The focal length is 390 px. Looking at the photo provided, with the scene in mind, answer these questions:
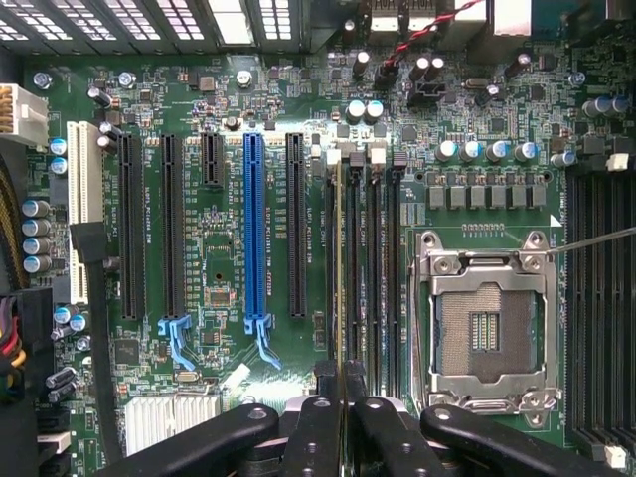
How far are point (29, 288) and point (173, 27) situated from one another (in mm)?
144

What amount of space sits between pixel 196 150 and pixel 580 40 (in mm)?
202

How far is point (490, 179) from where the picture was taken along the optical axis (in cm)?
19.9

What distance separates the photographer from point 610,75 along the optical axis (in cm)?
20.1

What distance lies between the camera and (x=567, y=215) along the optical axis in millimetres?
200

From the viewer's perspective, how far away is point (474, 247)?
0.654 feet

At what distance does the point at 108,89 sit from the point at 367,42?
13.1 cm

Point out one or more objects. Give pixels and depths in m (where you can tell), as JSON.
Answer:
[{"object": "open CPU socket", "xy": [487, 327], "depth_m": 0.198}, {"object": "ram", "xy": [339, 253]}]

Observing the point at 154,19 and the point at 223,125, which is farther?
the point at 223,125

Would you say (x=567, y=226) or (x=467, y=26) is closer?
(x=467, y=26)

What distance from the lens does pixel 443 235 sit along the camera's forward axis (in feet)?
0.653

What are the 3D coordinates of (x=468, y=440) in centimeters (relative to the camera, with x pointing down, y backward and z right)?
(4.5, -8.8, 3.4)

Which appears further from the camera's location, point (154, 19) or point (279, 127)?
point (279, 127)

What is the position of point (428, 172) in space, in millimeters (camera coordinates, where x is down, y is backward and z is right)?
(-36, -198, 57)

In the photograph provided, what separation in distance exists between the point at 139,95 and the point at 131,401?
15.2 cm

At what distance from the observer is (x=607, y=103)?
0.647ft

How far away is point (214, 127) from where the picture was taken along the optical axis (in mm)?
196

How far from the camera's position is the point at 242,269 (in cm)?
19.7
